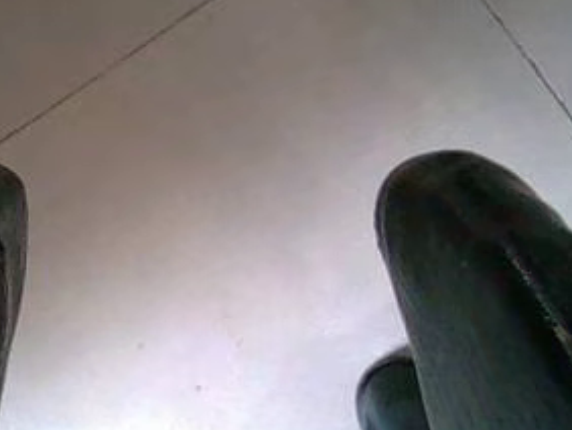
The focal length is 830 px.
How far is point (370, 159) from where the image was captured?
2.136ft

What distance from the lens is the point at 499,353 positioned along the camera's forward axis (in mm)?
75

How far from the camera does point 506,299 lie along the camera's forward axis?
0.075m

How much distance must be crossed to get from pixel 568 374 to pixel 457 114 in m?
0.596

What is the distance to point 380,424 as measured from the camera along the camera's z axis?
626mm

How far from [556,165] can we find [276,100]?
0.690 feet

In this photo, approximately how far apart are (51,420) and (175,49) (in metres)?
0.320

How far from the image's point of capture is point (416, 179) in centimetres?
9.7

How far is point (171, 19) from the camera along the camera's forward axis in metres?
0.669

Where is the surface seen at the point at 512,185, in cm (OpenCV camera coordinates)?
(2.3, -0.3, 9.0)

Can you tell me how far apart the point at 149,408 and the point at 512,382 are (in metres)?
0.615

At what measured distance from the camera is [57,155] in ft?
2.210

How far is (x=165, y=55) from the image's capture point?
0.668 meters

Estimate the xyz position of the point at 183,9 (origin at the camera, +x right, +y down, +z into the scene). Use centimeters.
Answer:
(-8.4, -17.0, 66.8)

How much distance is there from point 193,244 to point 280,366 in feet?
0.378

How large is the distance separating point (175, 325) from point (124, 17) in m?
0.258

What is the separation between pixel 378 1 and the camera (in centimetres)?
65.5

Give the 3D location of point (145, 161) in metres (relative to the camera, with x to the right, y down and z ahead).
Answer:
(-0.116, -0.044, 0.667)
